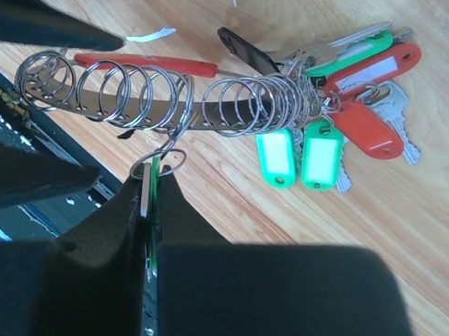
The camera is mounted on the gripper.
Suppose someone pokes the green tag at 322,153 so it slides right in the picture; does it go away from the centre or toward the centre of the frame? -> Away from the centre
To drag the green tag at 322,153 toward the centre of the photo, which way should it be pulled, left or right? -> Left
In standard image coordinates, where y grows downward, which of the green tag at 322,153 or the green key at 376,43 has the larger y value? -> The green tag
